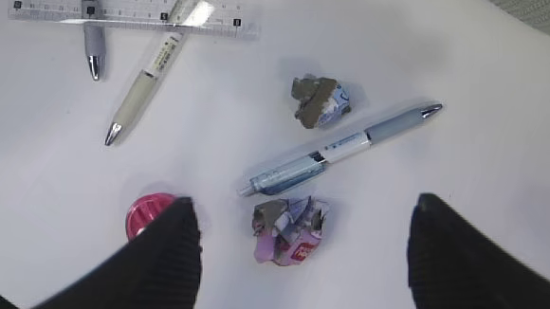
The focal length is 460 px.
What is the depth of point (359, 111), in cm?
32.2
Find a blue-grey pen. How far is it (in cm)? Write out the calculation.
Pixel: (285, 176)
Opposite edges: (241, 195), (438, 111)
Size in the image = √((438 - 241)² + (195 - 111)²) = 214 px
Physical size ≈ 14.4 cm
Distance from the camera = focal length × physical size / size in the image = 460 × 14.4 / 214 = 31.0 cm
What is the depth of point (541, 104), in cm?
32.1
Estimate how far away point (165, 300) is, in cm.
9.4
